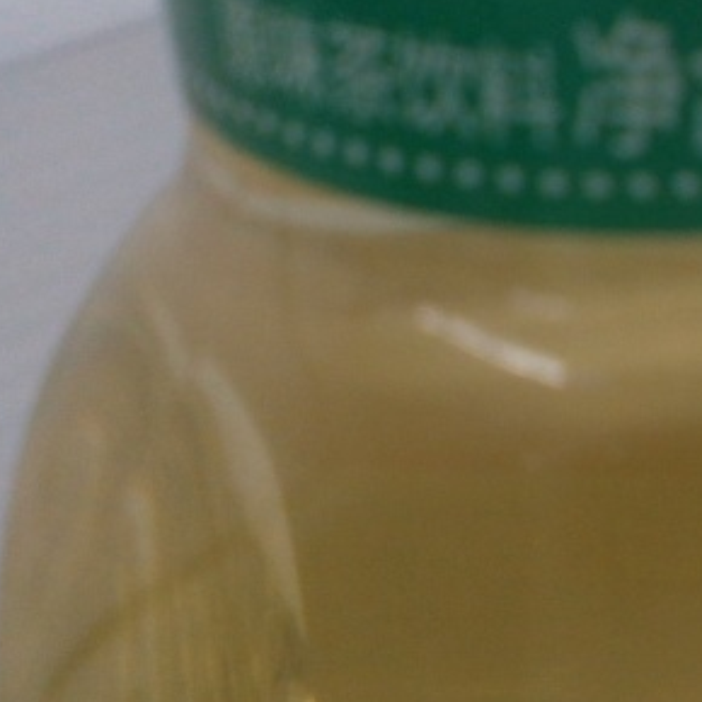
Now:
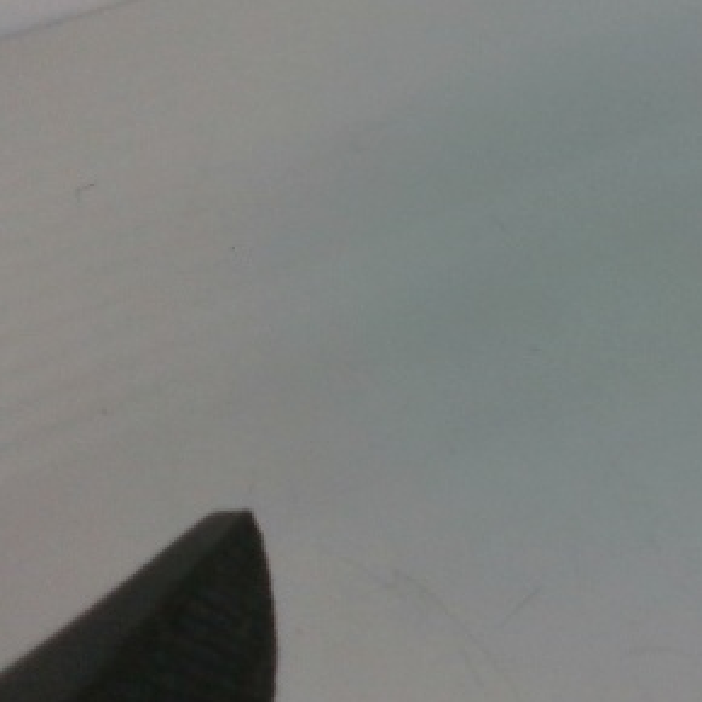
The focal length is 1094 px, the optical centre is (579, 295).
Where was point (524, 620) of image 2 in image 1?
out of view
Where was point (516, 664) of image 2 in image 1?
out of view
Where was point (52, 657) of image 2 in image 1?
on the gripper
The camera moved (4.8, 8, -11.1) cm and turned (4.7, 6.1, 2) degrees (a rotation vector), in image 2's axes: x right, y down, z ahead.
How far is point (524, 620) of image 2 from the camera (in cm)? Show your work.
In image 1: out of view, so can't triangulate
Estimated depth: about 35.5 cm
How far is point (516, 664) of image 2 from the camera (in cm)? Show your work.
In image 1: out of view, so can't triangulate
Estimated depth: about 34.6 cm
